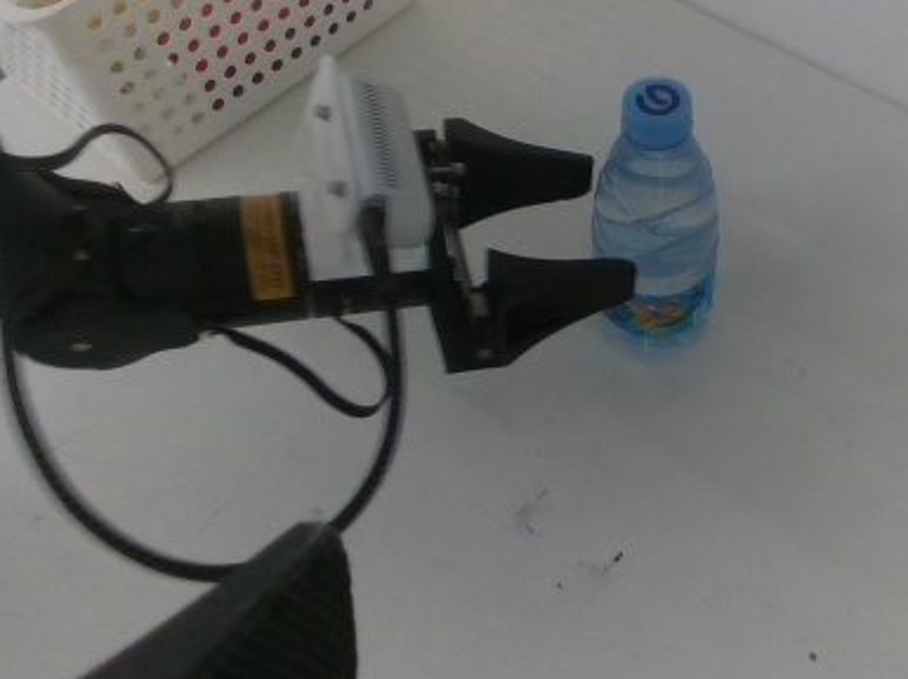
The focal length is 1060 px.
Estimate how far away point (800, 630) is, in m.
0.489
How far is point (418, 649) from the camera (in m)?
0.485
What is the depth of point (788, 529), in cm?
51.8
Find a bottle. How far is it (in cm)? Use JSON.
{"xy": [659, 227], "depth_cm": 49.6}
